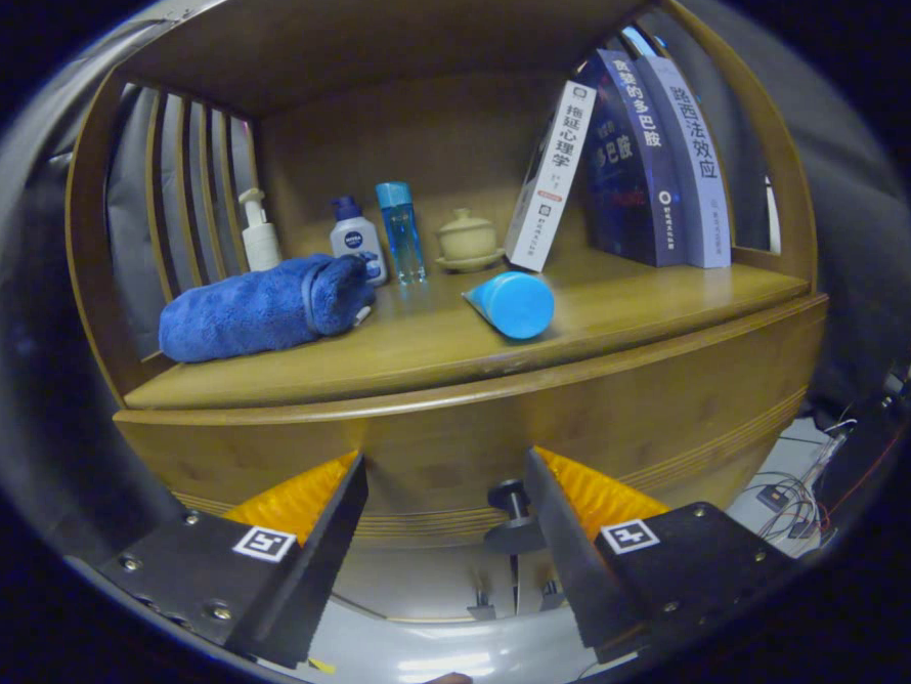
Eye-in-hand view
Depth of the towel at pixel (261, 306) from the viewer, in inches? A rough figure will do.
8 inches

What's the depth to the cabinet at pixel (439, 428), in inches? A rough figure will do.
5 inches

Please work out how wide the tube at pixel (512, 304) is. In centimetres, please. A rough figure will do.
3 centimetres

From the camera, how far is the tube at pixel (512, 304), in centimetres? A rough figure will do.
15 centimetres

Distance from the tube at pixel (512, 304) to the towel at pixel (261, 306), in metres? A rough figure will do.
0.16 metres

